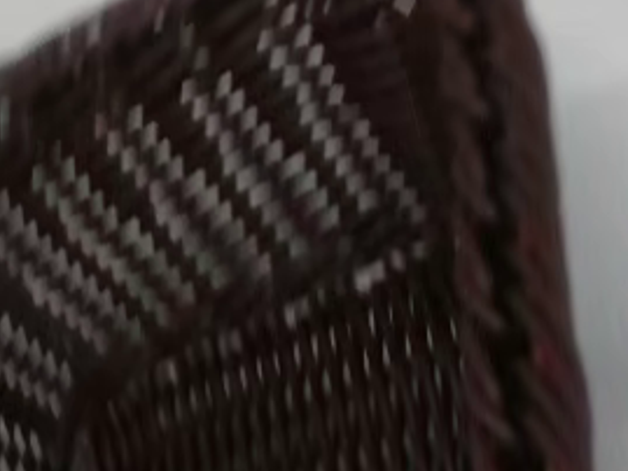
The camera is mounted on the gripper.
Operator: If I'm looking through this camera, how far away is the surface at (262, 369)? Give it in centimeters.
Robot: Looks like 36.0 cm.
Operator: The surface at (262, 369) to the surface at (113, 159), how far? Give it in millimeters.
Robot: Close to 66 mm.
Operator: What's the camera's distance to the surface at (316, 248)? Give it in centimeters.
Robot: Roughly 36.3 cm from the viewpoint.
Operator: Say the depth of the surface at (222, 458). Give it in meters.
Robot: Close to 0.349 m.
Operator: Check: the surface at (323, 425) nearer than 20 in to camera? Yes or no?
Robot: Yes.
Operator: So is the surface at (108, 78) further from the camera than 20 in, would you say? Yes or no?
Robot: No.
